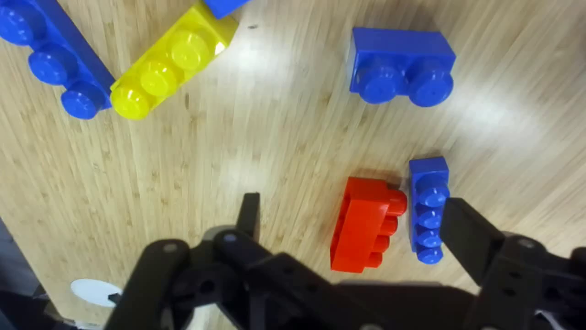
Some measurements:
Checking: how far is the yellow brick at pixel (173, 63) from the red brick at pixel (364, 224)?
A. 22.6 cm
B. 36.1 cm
A
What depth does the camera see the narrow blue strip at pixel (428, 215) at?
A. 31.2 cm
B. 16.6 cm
A
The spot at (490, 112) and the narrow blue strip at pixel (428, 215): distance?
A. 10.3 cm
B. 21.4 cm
A
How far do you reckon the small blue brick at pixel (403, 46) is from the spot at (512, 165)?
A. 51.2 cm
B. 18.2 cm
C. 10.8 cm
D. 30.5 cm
B
